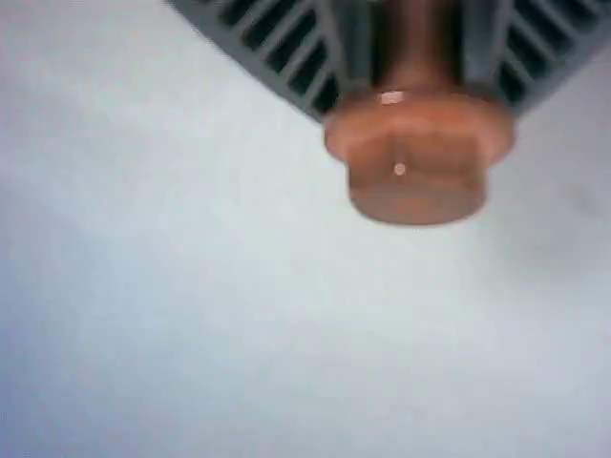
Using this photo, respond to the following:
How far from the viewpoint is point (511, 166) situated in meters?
0.147

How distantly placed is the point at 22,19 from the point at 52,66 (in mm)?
14

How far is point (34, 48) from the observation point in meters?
0.121

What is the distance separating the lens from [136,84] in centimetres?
12.7

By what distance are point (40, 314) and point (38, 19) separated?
0.105 m

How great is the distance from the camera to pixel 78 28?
12.0 centimetres

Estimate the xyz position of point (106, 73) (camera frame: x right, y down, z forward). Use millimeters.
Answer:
(-54, -43, 126)

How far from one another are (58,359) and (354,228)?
0.131m

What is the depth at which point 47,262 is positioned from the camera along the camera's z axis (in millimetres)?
155

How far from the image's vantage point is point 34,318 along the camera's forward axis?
16.6 centimetres

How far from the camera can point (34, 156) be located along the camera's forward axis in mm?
136

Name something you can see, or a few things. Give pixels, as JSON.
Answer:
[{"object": "copper bolt", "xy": [417, 157]}]

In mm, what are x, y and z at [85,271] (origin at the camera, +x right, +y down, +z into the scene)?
(-76, 17, 158)

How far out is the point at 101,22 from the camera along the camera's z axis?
0.391ft
